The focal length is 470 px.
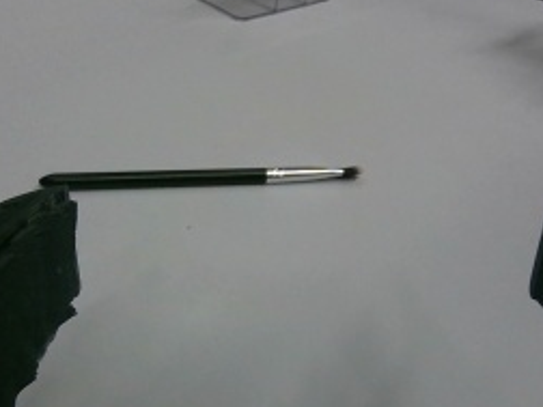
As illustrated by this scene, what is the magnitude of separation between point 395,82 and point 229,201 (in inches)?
7.33

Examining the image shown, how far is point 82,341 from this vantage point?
0.520ft

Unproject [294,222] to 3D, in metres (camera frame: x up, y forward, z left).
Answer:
(-0.009, 0.218, -0.010)

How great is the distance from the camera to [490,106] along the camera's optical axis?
0.340 m

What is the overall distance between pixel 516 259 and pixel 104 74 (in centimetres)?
25.3

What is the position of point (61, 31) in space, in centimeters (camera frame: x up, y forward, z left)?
(12.2, 32.2, 14.9)

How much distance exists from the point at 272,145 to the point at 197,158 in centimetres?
4.4

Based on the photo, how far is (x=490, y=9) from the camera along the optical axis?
0.511 metres

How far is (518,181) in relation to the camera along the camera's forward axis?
272 mm

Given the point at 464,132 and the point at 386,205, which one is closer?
the point at 386,205

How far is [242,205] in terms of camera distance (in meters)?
0.220

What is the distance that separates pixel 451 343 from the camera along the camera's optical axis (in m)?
0.183

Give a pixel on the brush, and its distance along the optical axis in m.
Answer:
(197,179), 0.225 m

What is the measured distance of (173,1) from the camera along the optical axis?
1.292ft

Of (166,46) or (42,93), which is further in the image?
(166,46)

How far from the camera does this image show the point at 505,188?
10.45 inches

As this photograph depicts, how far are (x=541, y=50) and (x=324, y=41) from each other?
0.223 meters

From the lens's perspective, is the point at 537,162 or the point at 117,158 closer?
the point at 117,158
